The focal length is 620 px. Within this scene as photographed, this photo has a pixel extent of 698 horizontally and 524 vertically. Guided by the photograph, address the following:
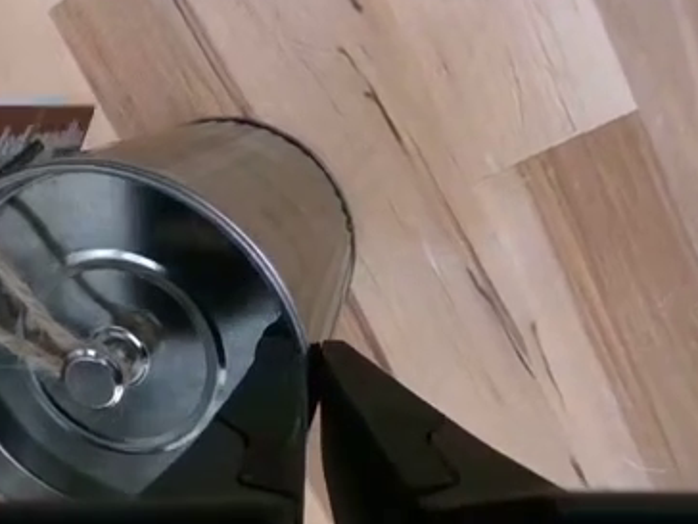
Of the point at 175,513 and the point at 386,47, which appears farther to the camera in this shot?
the point at 386,47

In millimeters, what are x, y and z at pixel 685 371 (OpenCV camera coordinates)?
(89, 29, 181)

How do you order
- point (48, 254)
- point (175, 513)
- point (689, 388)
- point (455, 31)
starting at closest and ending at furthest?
point (175, 513)
point (48, 254)
point (455, 31)
point (689, 388)

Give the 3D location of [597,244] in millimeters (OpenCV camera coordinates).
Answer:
(63, -5, 172)

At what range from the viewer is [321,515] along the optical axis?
0.205m

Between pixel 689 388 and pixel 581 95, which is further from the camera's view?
pixel 689 388

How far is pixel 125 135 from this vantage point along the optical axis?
0.556 feet

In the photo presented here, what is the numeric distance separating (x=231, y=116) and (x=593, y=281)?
10.6cm

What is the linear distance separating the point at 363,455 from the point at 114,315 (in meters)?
0.058

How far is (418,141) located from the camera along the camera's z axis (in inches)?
6.54

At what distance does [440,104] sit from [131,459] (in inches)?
4.42

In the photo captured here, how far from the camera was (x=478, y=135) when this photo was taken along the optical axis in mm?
165

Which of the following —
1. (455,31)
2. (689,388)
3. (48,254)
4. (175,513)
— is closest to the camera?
(175,513)

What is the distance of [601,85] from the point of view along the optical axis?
16.0 cm

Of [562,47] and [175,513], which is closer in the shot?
[175,513]

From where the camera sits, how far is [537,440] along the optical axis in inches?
7.51

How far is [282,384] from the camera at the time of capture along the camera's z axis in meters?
0.084

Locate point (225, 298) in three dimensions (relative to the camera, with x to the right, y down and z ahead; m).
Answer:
(-0.022, 0.006, 0.108)

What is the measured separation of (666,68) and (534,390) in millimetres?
90

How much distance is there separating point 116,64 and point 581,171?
0.126 m

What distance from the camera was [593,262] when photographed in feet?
0.569

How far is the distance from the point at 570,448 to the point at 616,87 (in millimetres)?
101

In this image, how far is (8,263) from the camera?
108mm
